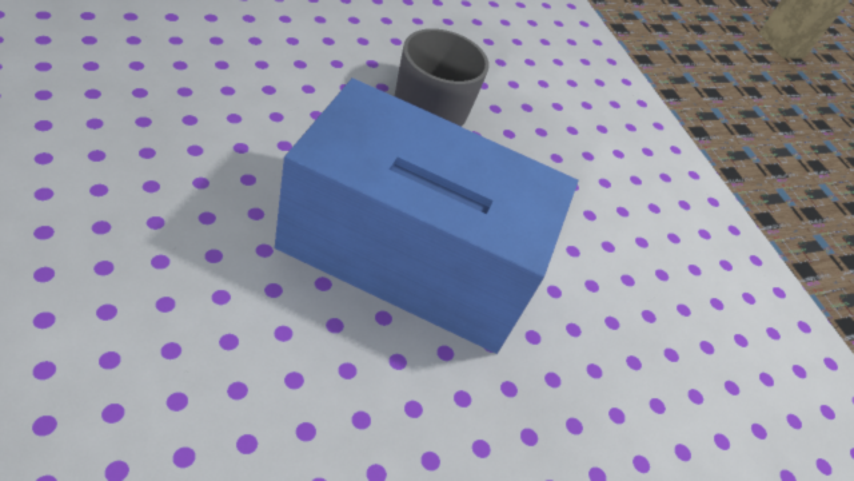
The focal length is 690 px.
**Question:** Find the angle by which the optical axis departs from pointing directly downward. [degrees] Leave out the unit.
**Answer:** 42

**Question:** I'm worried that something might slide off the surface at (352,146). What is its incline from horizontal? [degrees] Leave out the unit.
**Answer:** 0

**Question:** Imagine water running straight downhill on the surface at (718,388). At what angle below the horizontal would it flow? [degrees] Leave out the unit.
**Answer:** 0

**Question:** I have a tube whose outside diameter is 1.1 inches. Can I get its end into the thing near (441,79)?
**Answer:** Yes.

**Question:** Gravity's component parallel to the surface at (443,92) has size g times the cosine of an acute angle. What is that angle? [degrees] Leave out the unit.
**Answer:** 2

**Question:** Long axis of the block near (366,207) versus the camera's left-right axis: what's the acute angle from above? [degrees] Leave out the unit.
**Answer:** 22

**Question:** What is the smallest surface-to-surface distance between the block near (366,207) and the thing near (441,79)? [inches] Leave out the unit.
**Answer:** 2.4

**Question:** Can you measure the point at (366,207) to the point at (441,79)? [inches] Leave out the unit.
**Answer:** 5.4

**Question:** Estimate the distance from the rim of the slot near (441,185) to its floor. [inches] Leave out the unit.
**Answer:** 0.2

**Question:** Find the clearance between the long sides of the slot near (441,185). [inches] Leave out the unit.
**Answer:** 0.4

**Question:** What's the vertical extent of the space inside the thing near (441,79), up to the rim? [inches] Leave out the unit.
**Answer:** 1.5

